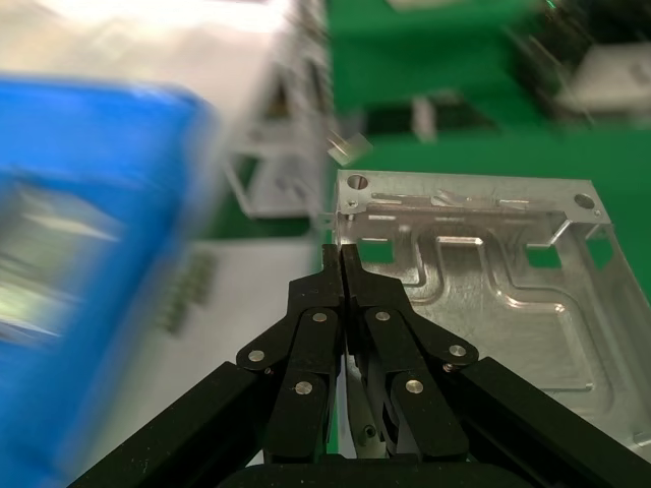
Operator: what is distance of the surface at (234, 35) to the camera
Give it in inches. Roughly is fine. Just the number.
Robot: 19
Operator: Report the depth value at the surface at (205, 59). Give it in inches. Roughly is fine. Just the number.
Robot: 18
Operator: Give me the range from the camera to the surface at (200, 66). Give it in inches. Roughly is fine. Just the number.
Robot: 18
Operator: From the camera, how far is the surface at (208, 72) (inches)? Roughly is fine. Just the number.
Robot: 17
Operator: i need the depth for the surface at (101, 25)
Give it in inches. Roughly is fine. Just the number.
Robot: 19
Operator: the depth at the surface at (246, 26) (inches)? Roughly is fine. Just the number.
Robot: 19
